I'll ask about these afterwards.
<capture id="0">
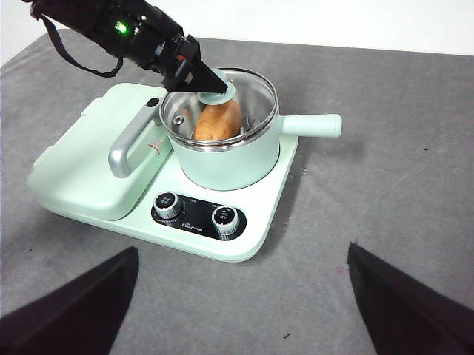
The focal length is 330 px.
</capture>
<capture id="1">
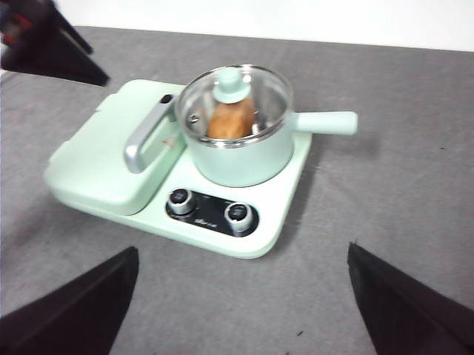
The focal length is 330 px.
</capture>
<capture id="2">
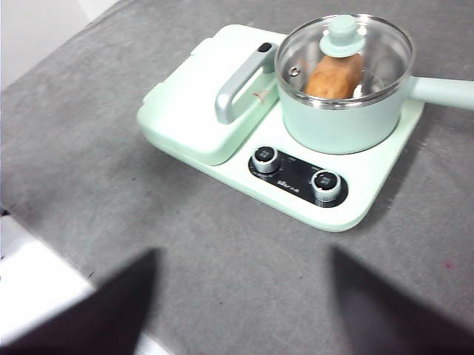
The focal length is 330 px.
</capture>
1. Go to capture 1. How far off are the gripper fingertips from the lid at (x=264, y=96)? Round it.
Around 38 cm
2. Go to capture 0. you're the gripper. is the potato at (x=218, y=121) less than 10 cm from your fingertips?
No
